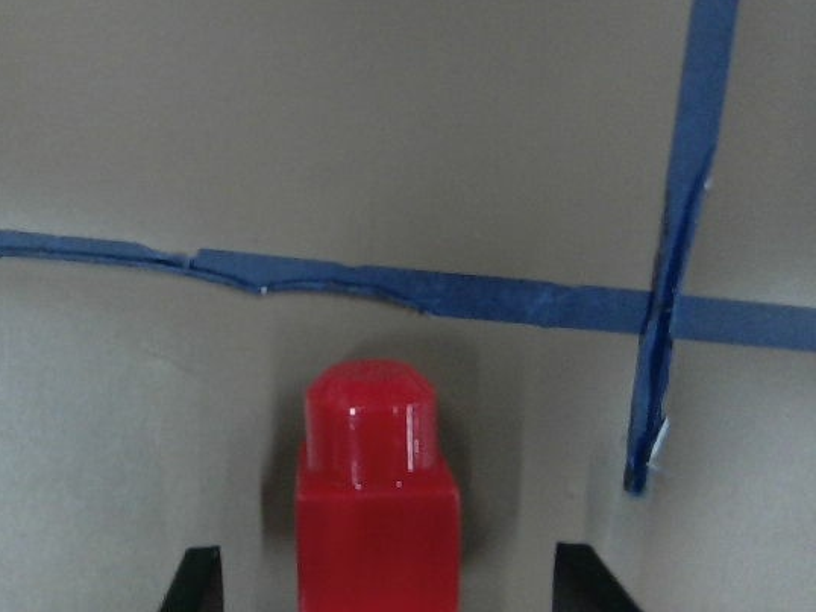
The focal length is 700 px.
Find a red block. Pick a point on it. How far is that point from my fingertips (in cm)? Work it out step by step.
Where the fingertips would meet: at (387, 579), depth ~ 16.0 cm
Red block: at (379, 533), depth ~ 13.3 cm
Ahead = object depth - fingertip depth = 13.3 - 16.0 = -2.7 cm
Right of the fingertips ~ -0.3 cm
Down from the fingertips ~ -1.9 cm
Distance = sqrt(ahead**2 + right**2 + down**2) = sqrt((-2.7)**2 + (-0.3)**2 + (-1.9)**2) = 3.3 cm
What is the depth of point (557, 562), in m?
0.145
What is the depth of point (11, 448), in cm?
16.1
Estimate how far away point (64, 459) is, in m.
0.162
